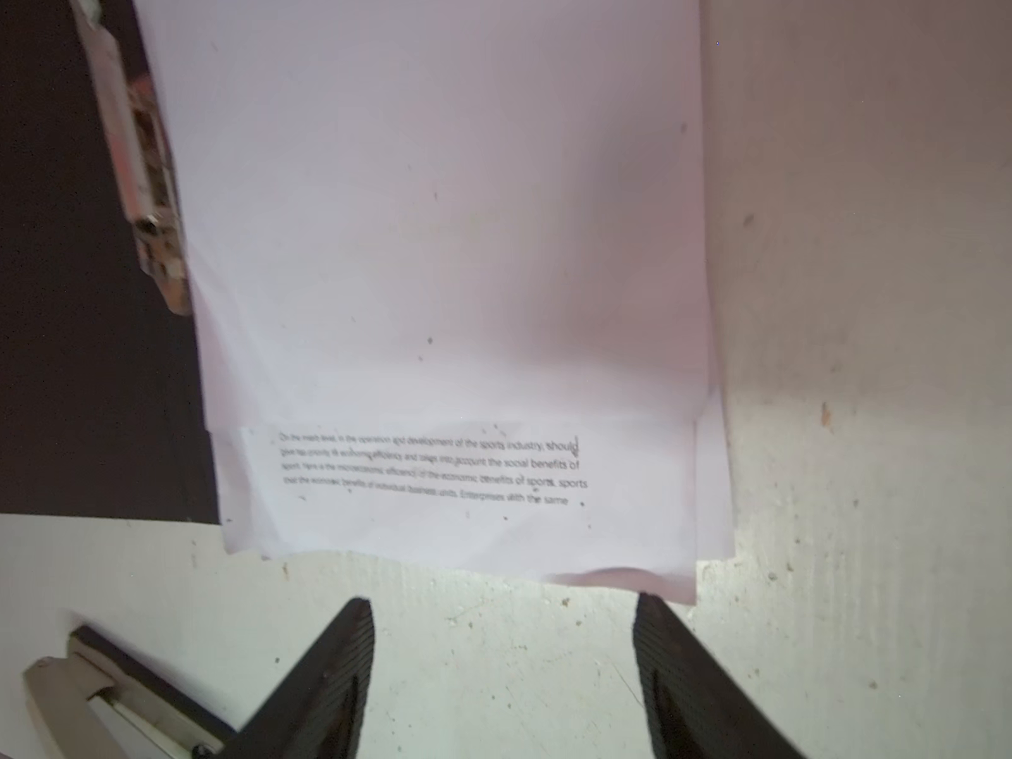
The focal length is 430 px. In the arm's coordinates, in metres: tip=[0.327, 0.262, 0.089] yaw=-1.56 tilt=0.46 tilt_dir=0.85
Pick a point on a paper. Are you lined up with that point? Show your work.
Paper: pixel (438, 164)
Where the gripper would land: (561, 485)
Offset right in the image ≈ -0.047 m
Offset up in the image ≈ 0.112 m
Image right, in the arm's axes = (cos(yaw), sin(yaw)) = (cos(-1.56), sin(-1.56)) = (0.011, -1.000)
Image up, in the arm's axes = (-sin(yaw), cos(yaw)) = (1.000, 0.011)
Move = offset right × image right + offset up × image up = -0.047 × (0.011, -1.000) + 0.112 × (1.000, 0.011) = (0.111, 0.048) m
New position = tip + move = (0.327, 0.262) + (0.111, 0.048) = (0.438, 0.310) m
Length of the move = √(0.111² + 0.048²) = 0.121 m
Lined up (within 0.02 m)? 0.121 ≥ 0.02, so no
